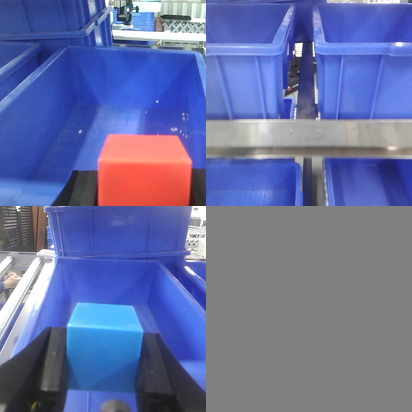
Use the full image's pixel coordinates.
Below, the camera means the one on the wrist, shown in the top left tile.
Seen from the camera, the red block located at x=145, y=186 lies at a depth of 9 centimeters.
